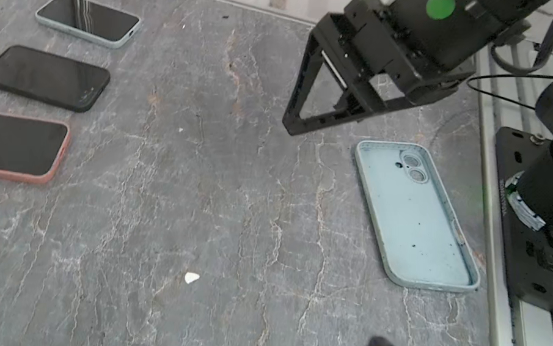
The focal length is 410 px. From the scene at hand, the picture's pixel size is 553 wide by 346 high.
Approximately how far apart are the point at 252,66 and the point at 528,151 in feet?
1.016

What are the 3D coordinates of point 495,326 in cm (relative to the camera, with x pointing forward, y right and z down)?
(38.8, 16.2, 10.7)

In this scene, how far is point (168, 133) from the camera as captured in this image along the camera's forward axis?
44.2 centimetres

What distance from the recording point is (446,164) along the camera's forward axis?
0.491 m

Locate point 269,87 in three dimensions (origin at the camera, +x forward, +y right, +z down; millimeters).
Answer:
(522, -11, -102)

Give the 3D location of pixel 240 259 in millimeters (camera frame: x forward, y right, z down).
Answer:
(371, -35, 69)

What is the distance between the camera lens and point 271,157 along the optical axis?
451 millimetres

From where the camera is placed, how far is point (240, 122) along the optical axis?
0.474 meters

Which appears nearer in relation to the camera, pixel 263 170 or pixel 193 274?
pixel 193 274

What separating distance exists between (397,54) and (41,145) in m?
0.340

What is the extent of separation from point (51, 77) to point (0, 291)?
0.824 feet

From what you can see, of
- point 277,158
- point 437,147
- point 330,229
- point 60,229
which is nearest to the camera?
point 60,229

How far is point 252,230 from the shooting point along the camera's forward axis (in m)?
0.392

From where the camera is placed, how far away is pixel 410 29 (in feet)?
0.893

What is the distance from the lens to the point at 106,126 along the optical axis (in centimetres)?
43.1

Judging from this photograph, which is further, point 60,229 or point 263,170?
point 263,170

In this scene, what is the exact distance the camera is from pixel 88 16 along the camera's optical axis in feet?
1.755

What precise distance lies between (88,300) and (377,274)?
243 mm

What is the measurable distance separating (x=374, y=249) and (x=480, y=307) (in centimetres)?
8.4

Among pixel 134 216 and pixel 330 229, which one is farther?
pixel 330 229

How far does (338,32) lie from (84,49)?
1.283ft

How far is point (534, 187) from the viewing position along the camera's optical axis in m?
0.432

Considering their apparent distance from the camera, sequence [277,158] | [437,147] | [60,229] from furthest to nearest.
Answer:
[437,147] > [277,158] > [60,229]
